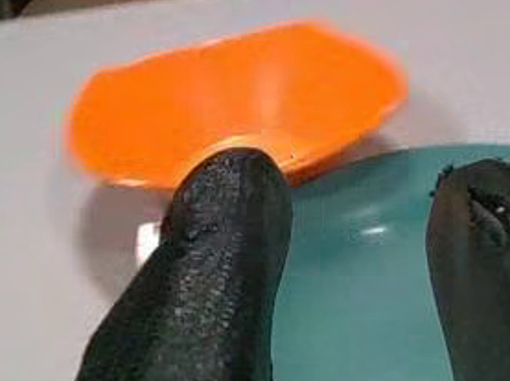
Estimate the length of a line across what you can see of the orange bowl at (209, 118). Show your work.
Physical size ~ 16.7 cm
Endpoints: (70, 150), (402, 75)
Apparent size = sqrt((402 - 70)**2 + (150 - 75)**2) = 340 px
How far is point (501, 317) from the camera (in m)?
0.07
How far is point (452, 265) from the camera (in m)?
0.09
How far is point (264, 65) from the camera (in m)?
0.44
